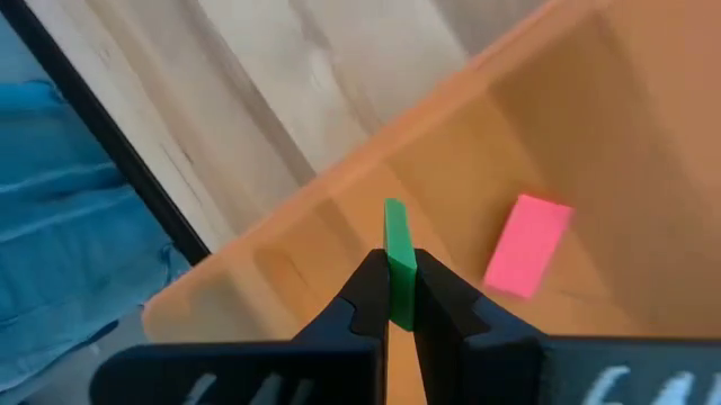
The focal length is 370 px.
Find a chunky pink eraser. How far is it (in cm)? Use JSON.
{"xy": [536, 224], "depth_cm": 15.4}
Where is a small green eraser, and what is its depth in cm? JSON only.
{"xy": [403, 308], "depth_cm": 9.4}
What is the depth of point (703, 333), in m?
0.15
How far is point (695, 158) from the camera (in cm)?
13.4
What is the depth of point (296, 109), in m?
0.18
